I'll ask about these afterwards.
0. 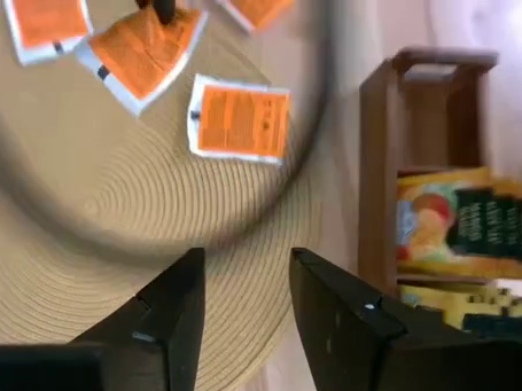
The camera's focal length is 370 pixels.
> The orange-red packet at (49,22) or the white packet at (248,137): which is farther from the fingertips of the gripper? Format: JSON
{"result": "orange-red packet"}
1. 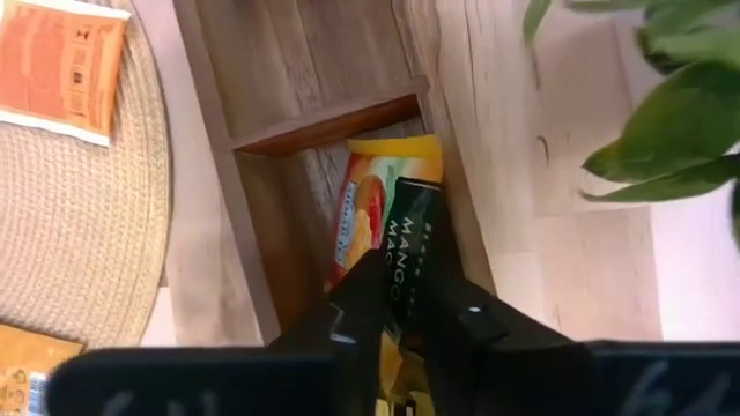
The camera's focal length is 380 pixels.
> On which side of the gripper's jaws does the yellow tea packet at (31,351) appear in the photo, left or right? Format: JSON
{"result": "left"}
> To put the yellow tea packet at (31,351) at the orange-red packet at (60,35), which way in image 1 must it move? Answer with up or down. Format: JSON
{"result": "up"}
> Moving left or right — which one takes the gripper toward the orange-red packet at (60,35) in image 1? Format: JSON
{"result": "left"}
